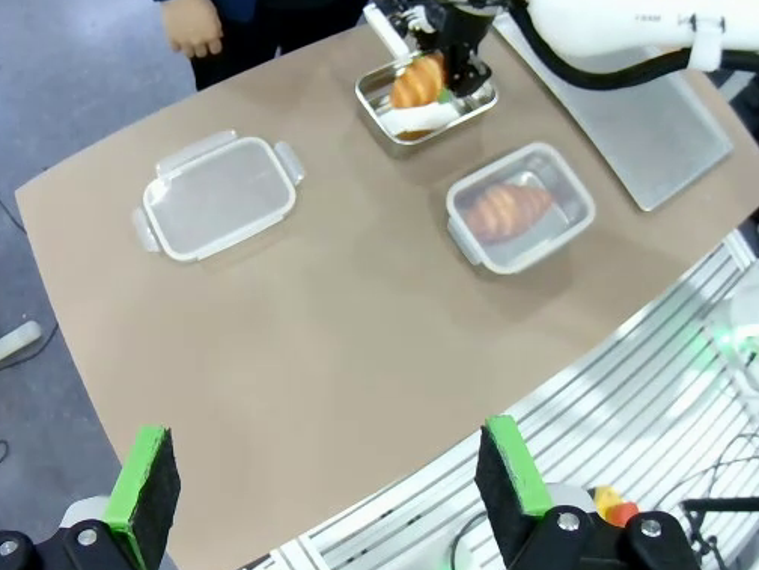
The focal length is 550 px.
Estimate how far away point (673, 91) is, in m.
0.82
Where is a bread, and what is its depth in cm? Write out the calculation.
Location: (506, 208)
Edge pixels: (489, 188), (526, 231)
Span in the image = sqrt((526 - 489)**2 + (231 - 188)**2) = 57 px
Real span ~ 7.8 cm
Distance from the camera = focal length * real span / span in the image = 550 * 7.8 / 57 = 75.3 cm
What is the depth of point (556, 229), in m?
0.71
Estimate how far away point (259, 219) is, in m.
0.69
